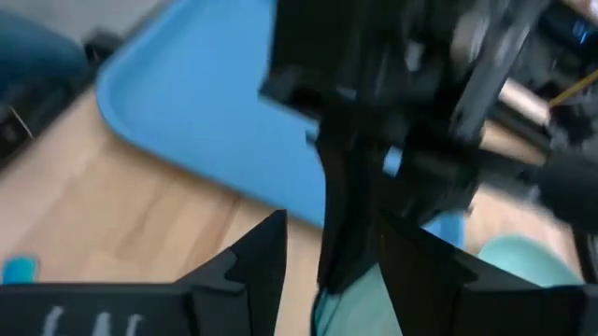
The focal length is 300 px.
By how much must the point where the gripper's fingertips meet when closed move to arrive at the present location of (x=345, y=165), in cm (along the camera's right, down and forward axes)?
(1.0, -2.0, 2.6)

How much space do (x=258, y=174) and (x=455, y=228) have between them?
9.97 inches

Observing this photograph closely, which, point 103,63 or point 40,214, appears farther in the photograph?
point 103,63

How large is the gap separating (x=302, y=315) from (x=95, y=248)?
183 mm

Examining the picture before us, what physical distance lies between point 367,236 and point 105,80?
0.931 ft

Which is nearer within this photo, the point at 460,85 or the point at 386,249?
the point at 386,249

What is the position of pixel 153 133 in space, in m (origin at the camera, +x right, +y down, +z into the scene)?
(-0.145, -0.036, 0.298)

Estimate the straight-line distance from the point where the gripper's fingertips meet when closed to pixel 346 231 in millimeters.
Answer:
35

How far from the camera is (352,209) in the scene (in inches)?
5.46

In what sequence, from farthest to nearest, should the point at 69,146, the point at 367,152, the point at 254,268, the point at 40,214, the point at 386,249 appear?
the point at 69,146 → the point at 40,214 → the point at 367,152 → the point at 386,249 → the point at 254,268

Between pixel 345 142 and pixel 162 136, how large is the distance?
23.0 centimetres

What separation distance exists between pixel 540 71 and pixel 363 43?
11.182 feet

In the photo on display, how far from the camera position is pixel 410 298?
0.254 ft

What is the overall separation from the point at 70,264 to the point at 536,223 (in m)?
0.61

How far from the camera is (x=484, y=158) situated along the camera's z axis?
0.364 feet

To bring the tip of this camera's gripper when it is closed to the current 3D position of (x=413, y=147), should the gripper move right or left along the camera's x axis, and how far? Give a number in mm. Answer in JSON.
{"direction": "right", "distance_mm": 37}

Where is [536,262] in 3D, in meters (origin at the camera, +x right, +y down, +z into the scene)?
(0.320, 0.126, 0.403)

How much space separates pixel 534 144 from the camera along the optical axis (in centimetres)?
57.0

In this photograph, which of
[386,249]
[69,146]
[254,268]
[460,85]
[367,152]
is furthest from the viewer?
[69,146]

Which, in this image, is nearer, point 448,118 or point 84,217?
point 448,118

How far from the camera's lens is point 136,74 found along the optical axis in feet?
1.04

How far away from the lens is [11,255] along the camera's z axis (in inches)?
8.55

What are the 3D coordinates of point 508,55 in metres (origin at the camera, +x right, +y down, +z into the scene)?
(0.079, -0.043, 0.112)

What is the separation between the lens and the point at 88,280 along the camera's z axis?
0.745 ft

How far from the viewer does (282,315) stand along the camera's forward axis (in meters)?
0.27

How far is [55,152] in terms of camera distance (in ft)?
0.85

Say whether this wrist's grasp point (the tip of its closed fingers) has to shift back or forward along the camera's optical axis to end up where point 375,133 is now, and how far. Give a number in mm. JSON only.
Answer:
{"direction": "forward", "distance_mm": 22}
